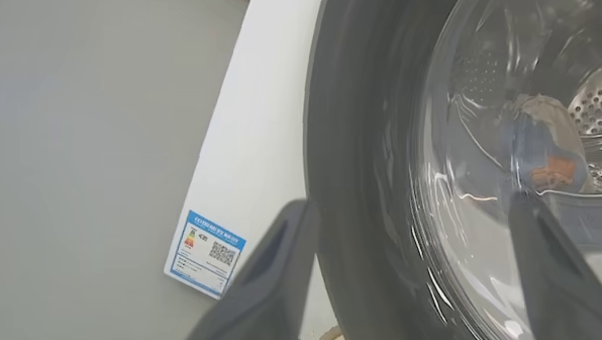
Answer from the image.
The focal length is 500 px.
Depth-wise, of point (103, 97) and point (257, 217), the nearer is point (257, 217).
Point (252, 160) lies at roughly 49.9 cm from the camera.
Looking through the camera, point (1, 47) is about 87.6 cm away.
